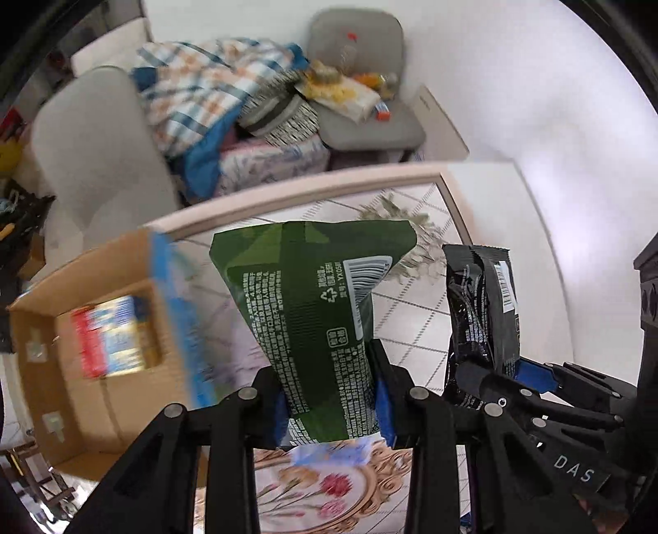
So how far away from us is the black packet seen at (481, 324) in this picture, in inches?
Around 5.6 in
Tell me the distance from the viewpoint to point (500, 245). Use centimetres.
Around 41.6 cm
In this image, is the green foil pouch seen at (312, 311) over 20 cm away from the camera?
No
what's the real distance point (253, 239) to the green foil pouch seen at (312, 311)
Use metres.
Around 0.039 m
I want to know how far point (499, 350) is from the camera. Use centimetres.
Around 13.6 cm
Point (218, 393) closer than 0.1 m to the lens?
No
